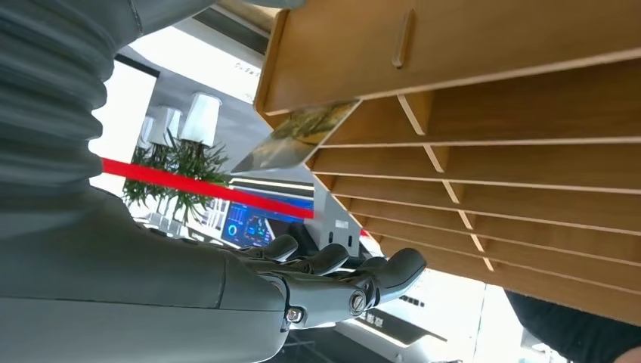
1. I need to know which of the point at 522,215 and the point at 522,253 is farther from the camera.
the point at 522,253
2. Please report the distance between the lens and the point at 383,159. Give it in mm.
approx. 185 mm
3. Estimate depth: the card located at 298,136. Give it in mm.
approx. 147 mm
